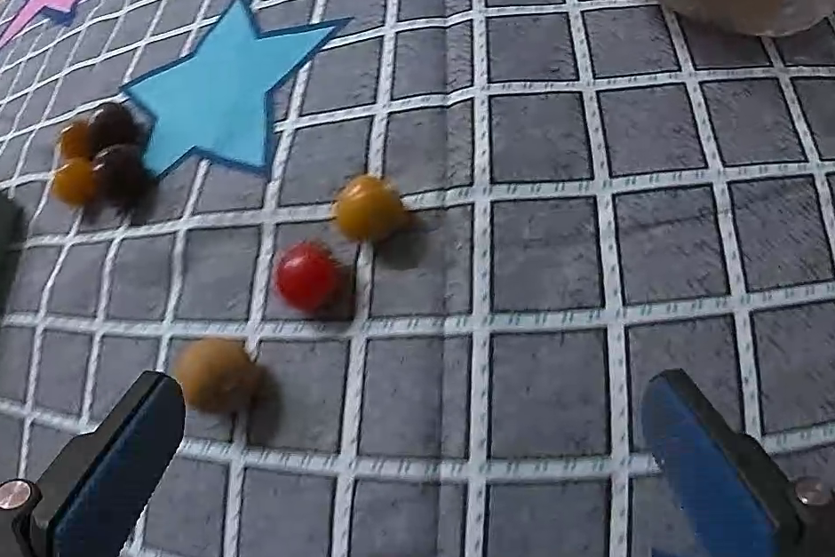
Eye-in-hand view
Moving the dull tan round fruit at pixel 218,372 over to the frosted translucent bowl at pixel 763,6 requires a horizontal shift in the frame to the right.
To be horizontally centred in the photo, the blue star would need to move right.
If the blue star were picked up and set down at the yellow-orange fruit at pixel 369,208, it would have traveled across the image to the right.
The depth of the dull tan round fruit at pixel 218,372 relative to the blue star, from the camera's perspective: closer.
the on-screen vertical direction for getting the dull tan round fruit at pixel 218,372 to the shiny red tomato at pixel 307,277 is up
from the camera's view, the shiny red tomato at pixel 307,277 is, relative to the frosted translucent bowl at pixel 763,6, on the left.
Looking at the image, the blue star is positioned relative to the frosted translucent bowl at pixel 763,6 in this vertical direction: down.
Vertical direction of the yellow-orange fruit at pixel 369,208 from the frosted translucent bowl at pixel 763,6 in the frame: down
